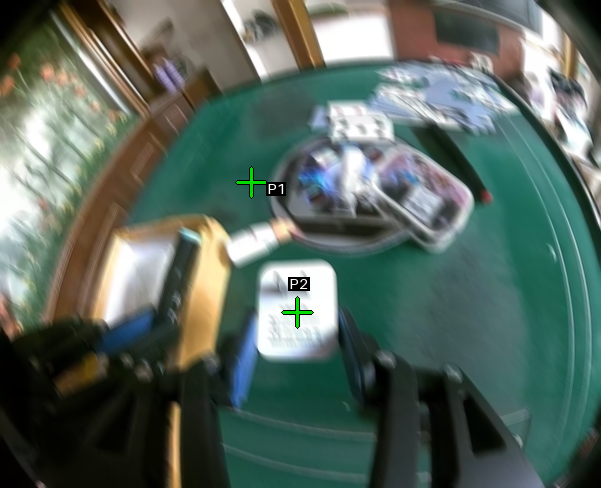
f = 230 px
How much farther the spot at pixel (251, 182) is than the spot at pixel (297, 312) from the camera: 18.7cm.
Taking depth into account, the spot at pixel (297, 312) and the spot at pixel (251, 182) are 23.3cm apart.
